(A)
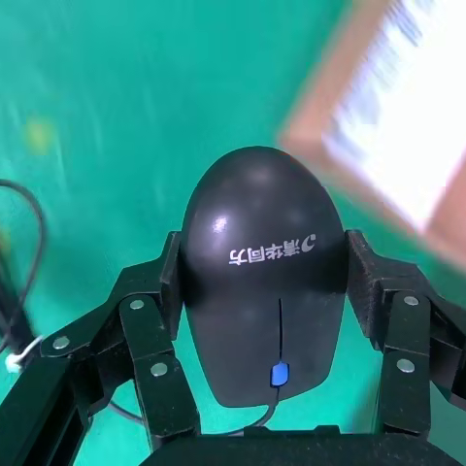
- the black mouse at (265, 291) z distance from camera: 14 cm
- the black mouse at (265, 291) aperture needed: 6 cm
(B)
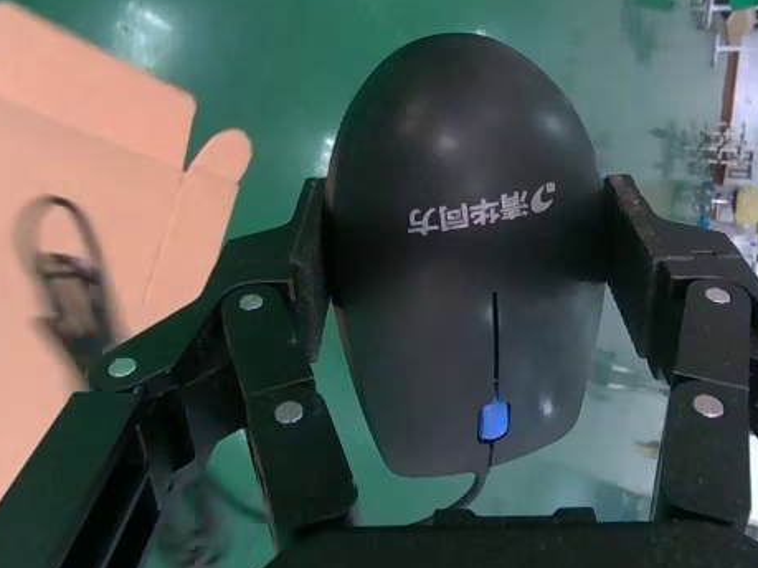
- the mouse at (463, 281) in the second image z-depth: 13 cm
